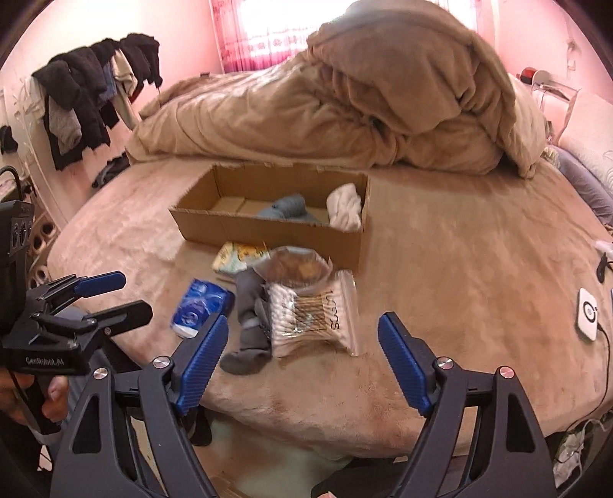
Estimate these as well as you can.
| farther from viewpoint the spot at x=302, y=113 vs the bed at x=459, y=237 | The spot at x=302, y=113 |
| the rumpled tan duvet at x=345, y=103 z-depth | 430 millimeters |
| camera depth of the spot at x=345, y=149 | 456 millimeters |
| the spot at x=142, y=336 camera distance | 245 millimeters |
| the spot at x=318, y=174 z distance from camera | 326 millimeters |
| point-to-point distance the bed at x=459, y=237–the rumpled tan duvet at x=345, y=103 | 356 millimeters |
